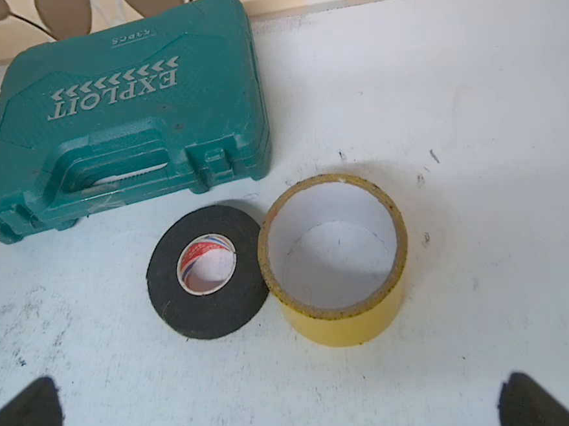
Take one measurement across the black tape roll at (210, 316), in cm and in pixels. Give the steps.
Real span ≈ 9.0 cm
Opposite edges: (197, 210), (214, 338)
Span in pixels = √((214 − 197)² + (338 − 210)²) = 129 px
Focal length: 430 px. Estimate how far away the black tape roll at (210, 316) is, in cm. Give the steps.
Depth = focal length × real span ÷ span in pixels = 430 × 9.0 ÷ 129 = 30.0 cm
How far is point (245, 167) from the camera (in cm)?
34.5
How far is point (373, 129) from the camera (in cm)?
37.7
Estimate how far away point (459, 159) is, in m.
0.341
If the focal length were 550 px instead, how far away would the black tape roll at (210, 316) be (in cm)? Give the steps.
Depth = focal length × real span ÷ span in pixels = 550 × 9.0 ÷ 129 = 38.4 cm
